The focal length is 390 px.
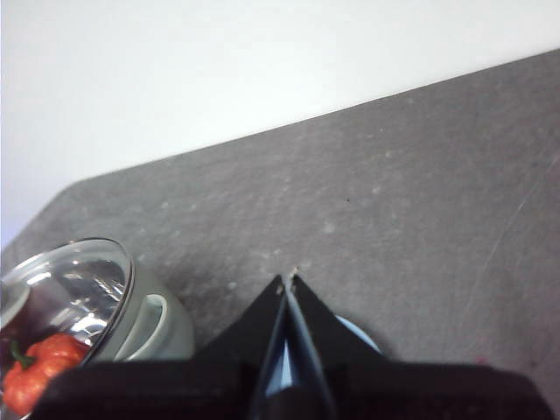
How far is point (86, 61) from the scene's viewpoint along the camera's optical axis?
0.81m

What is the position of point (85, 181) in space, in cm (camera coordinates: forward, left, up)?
(102.2, 52.0, 7.0)

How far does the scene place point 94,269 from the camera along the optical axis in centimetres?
44.6

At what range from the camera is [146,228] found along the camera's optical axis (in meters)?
0.71

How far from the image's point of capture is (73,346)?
1.257ft

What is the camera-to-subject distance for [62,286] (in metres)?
0.45

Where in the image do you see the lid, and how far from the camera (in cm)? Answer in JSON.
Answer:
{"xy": [66, 293], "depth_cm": 45.5}

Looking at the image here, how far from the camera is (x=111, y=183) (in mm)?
940

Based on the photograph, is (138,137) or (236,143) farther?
(138,137)

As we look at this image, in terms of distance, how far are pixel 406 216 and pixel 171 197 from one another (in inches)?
18.42

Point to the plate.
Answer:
[360, 333]

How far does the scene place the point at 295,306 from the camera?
0.342ft

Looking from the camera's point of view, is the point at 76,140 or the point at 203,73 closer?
the point at 203,73

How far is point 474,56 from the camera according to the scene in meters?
0.67

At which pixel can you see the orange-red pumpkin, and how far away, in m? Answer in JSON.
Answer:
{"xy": [39, 372], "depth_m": 0.360}

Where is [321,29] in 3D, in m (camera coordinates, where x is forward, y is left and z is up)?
(0.684, -0.060, 0.310)

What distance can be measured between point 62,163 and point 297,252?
0.79 metres

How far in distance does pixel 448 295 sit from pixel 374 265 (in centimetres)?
8.6

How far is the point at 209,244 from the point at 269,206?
108 millimetres

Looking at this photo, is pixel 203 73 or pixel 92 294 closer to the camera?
pixel 92 294
